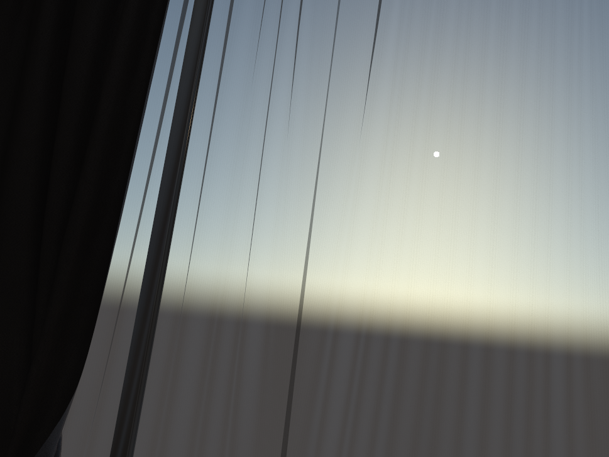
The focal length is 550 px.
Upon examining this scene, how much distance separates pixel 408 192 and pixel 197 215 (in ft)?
2.67

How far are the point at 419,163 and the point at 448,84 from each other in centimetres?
34

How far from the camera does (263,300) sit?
2070 mm

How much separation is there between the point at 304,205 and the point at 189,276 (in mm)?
504

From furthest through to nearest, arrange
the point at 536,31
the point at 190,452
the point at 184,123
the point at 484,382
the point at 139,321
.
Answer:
1. the point at 184,123
2. the point at 139,321
3. the point at 190,452
4. the point at 536,31
5. the point at 484,382

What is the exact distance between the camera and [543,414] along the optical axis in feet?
5.50

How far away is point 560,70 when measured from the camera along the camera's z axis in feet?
6.08

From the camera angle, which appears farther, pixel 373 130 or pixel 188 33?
pixel 188 33

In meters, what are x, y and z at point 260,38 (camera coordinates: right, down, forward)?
(-0.18, -0.78, 2.29)

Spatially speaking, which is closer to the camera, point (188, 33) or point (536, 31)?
point (536, 31)

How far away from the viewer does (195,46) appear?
7.98ft

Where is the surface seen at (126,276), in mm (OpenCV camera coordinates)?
(-681, 184, 2229)

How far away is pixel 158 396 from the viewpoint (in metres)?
2.15

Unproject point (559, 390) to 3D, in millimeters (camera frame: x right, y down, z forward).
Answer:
(786, 503, 1645)

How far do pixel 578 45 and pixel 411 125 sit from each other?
657mm

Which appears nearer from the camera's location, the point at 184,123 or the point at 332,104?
the point at 332,104

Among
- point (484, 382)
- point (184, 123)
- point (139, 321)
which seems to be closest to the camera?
point (484, 382)

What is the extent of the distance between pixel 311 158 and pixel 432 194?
49 cm

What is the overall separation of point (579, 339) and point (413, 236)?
627mm

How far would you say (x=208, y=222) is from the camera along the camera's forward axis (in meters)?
2.18

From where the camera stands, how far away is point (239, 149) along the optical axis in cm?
228

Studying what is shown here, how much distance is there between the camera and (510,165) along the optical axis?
186 centimetres

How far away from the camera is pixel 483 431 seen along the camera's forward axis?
1671mm
